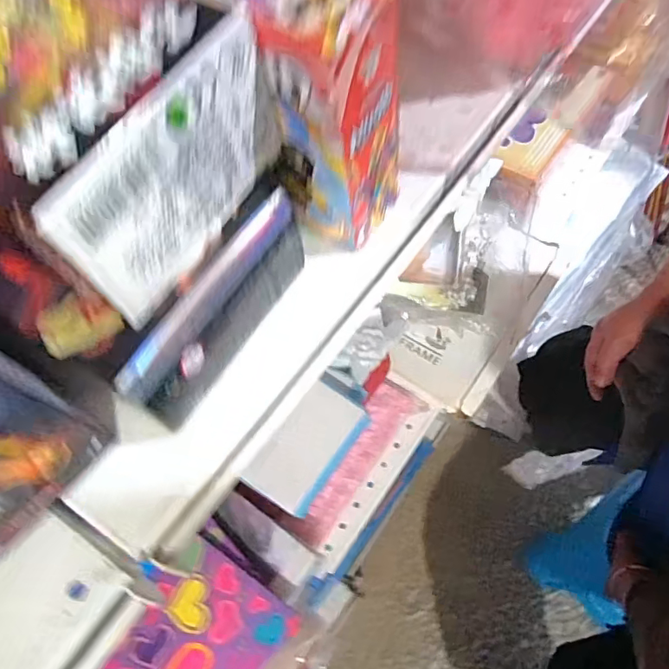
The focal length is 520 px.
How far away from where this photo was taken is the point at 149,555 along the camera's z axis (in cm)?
19.3

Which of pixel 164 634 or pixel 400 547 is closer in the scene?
pixel 164 634

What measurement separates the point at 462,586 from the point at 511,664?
0.157 metres

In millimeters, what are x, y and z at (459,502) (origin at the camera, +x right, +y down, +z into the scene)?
(262, 347, 1010)

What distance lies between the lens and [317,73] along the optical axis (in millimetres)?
166

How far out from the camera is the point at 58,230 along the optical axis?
0.135 metres

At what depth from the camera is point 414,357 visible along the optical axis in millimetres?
558

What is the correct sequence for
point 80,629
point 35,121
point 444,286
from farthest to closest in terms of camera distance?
1. point 444,286
2. point 80,629
3. point 35,121

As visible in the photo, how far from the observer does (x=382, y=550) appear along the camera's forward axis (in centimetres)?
98.0

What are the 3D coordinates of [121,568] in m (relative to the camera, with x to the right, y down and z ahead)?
(-0.076, 0.086, 0.190)

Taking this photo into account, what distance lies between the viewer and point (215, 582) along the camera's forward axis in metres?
0.416

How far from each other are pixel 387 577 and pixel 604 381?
2.111ft

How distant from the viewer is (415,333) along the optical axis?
570mm

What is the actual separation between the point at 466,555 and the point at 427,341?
0.609 meters

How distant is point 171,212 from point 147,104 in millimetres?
30

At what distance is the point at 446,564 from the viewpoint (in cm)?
96.0

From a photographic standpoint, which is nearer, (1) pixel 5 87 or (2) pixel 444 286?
(1) pixel 5 87

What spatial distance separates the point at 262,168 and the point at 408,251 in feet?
0.263

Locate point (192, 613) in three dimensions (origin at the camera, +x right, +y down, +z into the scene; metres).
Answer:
(-0.111, 0.223, 0.407)

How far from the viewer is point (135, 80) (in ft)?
0.497

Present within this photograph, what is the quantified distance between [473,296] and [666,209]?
1021 millimetres

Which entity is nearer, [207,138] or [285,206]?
[207,138]

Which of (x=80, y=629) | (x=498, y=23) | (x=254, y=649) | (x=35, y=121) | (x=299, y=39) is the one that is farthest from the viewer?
(x=254, y=649)
